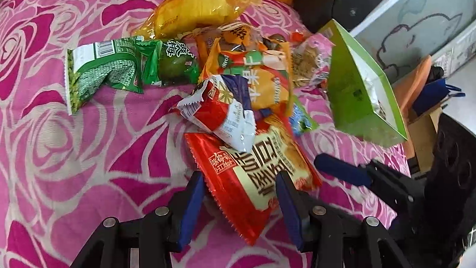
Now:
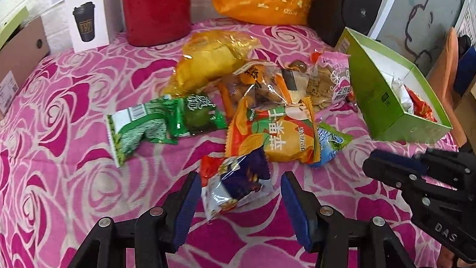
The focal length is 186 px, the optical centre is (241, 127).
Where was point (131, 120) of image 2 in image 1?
[95, 57]
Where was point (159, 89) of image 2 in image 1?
[131, 29]
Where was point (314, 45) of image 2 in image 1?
[295, 26]
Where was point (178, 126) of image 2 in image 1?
[151, 72]
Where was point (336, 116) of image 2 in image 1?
[306, 98]
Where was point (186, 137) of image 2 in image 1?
[155, 87]
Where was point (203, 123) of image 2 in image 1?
[177, 74]
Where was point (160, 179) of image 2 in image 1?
[119, 134]
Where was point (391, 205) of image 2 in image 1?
[346, 194]
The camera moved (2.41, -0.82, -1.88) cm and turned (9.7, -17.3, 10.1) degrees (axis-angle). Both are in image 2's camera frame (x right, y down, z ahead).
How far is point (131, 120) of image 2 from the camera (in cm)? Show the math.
Same point in image 1: (95, 57)
Lens distortion: too large to triangulate
Depth ≈ 14.9 cm
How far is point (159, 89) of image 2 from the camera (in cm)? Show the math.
Same point in image 1: (131, 29)
Lens distortion: too large to triangulate
Depth ≈ 20.4 cm
